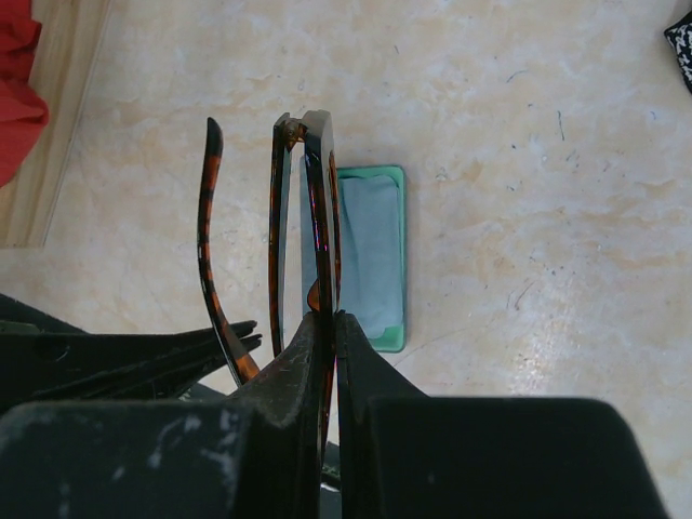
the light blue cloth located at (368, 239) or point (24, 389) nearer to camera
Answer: Point (24, 389), by the look of it.
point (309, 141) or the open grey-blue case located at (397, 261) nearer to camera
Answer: Point (309, 141), by the look of it.
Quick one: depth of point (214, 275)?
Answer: Roughly 423 mm.
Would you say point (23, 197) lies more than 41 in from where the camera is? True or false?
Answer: False
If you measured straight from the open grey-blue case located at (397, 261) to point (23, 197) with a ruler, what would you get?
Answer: Looks like 389 mm.
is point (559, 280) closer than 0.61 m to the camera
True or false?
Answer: True
